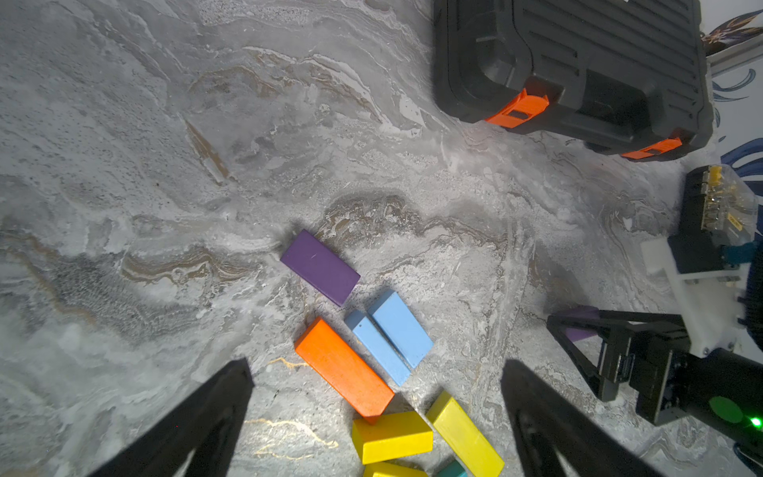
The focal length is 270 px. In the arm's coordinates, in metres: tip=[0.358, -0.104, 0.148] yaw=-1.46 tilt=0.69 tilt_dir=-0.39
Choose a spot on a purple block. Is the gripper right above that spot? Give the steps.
Purple block: at (314, 262)
Going straight down, the gripper lands at: (316, 312)
Error right in the picture ≈ -0.005 m
Error up in the picture ≈ 0.038 m
Picture right, in the arm's axes = (cos(yaw), sin(yaw)) = (cos(-1.46), sin(-1.46)) = (0.111, -0.994)
Picture up, in the arm's axes = (-sin(yaw), cos(yaw)) = (0.994, 0.111)
Move = error right * picture right + error up * picture up = -0.005 * (0.111, -0.994) + 0.038 * (0.994, 0.111) = (0.037, 0.009) m
Target = tip + move = (0.358, -0.104) + (0.037, 0.009) = (0.395, -0.095) m
Length of the move = sqrt(0.037^2 + 0.009^2) = 0.038 m
Lined up (within 0.02 m)? 0.038 >= 0.02, so no
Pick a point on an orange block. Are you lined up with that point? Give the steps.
Orange block: at (322, 346)
Going straight down, the gripper lands at: (316, 312)
Error right in the picture ≈ 0.003 m
Error up in the picture ≈ -0.022 m
Picture right, in the arm's axes = (cos(yaw), sin(yaw)) = (cos(-1.46), sin(-1.46)) = (0.111, -0.994)
Picture up, in the arm's axes = (-sin(yaw), cos(yaw)) = (0.994, 0.111)
Move = error right * picture right + error up * picture up = 0.003 * (0.111, -0.994) + (-0.022) * (0.994, 0.111) = (-0.022, -0.005) m
Target = tip + move = (0.358, -0.104) + (-0.022, -0.005) = (0.336, -0.109) m
Length of the move = sqrt((-0.022)^2 + (-0.005)^2) = 0.023 m
Lined up (within 0.02 m)? 0.023 >= 0.02, so no
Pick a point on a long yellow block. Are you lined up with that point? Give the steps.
Long yellow block: at (446, 414)
Going straight down, the gripper lands at: (316, 312)
Error right in the picture ≈ 0.115 m
Error up in the picture ≈ -0.089 m
Picture right, in the arm's axes = (cos(yaw), sin(yaw)) = (cos(-1.46), sin(-1.46)) = (0.111, -0.994)
Picture up, in the arm's axes = (-sin(yaw), cos(yaw)) = (0.994, 0.111)
Move = error right * picture right + error up * picture up = 0.115 * (0.111, -0.994) + (-0.089) * (0.994, 0.111) = (-0.076, -0.124) m
Target = tip + move = (0.358, -0.104) + (-0.076, -0.124) = (0.282, -0.228) m
Length of the move = sqrt((-0.076)^2 + (-0.124)^2) = 0.145 m
Lined up (within 0.02 m)? 0.145 >= 0.02, so no
